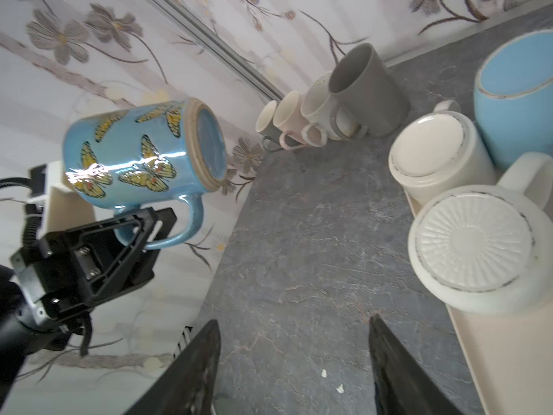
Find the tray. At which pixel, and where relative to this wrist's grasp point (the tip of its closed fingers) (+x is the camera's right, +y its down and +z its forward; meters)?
(528, 359), offset (0.197, 0.066, 0.083)

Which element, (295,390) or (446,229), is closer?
(446,229)

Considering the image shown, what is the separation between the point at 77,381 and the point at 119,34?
0.781 m

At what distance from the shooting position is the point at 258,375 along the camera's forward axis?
1.390 feet

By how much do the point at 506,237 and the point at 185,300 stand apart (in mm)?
739

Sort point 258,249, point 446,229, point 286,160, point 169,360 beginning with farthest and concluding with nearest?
point 169,360 → point 286,160 → point 258,249 → point 446,229

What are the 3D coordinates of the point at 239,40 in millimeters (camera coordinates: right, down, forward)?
(-101, -433, 647)

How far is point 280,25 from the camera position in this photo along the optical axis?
1.757ft

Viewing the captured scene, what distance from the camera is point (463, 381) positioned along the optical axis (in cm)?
20.7

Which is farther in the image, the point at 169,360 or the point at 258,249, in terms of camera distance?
the point at 169,360

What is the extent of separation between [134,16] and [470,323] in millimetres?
832

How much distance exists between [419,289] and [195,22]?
2.494 ft

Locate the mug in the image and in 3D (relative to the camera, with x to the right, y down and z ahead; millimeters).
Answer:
[133, 157], at (-112, -37, 191)

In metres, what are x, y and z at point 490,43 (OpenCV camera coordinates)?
(0.292, -0.208, 0.295)

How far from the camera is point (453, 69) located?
1.071ft

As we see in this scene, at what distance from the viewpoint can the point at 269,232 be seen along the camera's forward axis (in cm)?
56.9

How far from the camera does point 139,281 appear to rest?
0.755ft

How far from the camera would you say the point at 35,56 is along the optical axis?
500 millimetres

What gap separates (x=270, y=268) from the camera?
51.2 cm
